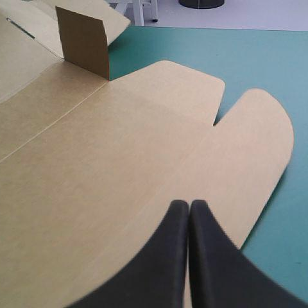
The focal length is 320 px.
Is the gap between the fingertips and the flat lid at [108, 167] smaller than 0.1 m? no
